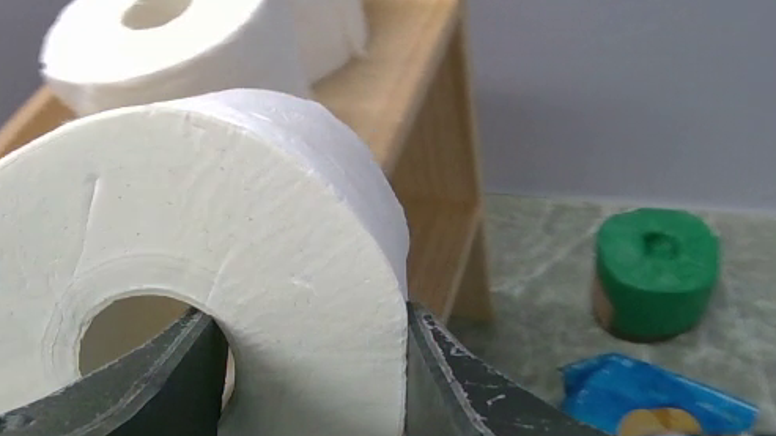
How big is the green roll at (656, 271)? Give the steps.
True size ≈ 14.3 cm
Endpoints: (654, 341), (659, 209)
Size in the image = √((659 − 654)² + (341 − 209)²) = 132 px
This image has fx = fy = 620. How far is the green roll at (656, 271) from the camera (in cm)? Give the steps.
Depth = focal length × true size ÷ size in the image = 620 × 14.3 ÷ 132 = 67.2 cm
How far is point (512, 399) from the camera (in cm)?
8.6
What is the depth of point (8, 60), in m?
0.48
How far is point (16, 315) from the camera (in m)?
0.13
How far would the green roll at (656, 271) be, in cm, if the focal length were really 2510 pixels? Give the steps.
Depth = focal length × true size ÷ size in the image = 2510 × 14.3 ÷ 132 = 271.9 cm
